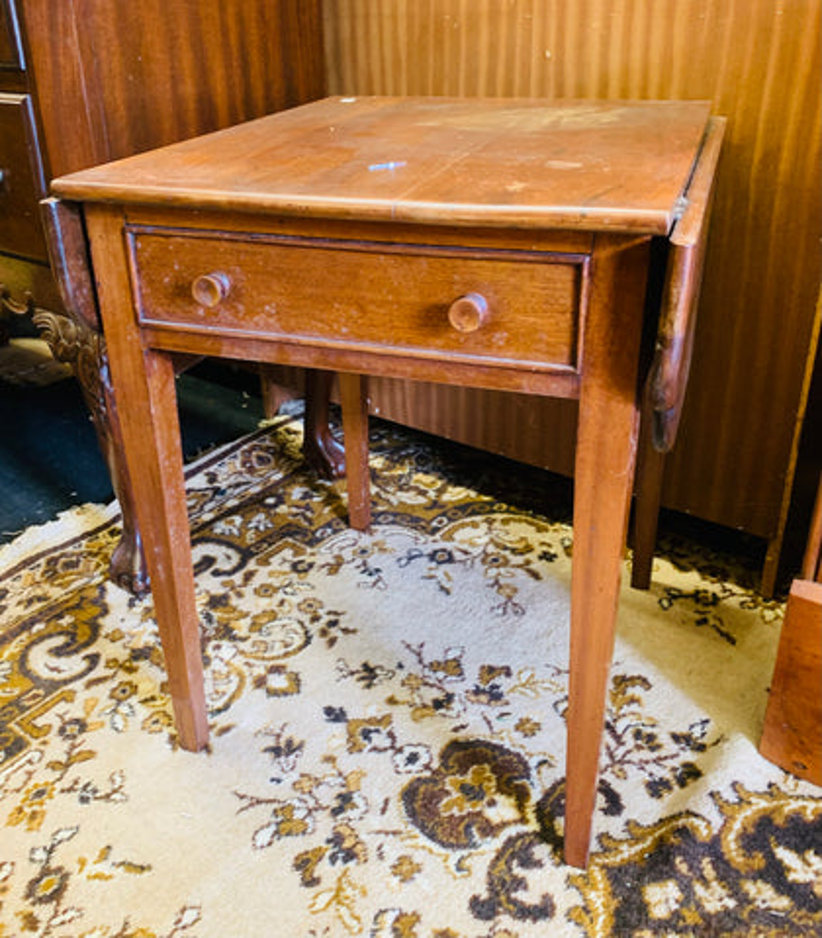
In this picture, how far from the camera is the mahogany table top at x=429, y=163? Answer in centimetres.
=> ~142.8 centimetres
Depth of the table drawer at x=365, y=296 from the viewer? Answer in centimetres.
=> ~136.2 centimetres
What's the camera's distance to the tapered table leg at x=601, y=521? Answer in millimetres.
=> ~1373 millimetres
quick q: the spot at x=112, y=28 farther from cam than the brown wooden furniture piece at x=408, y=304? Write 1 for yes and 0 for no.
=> 1
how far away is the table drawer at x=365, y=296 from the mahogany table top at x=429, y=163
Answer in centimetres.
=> ~17.0 centimetres
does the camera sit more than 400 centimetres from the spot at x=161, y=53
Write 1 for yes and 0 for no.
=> 0
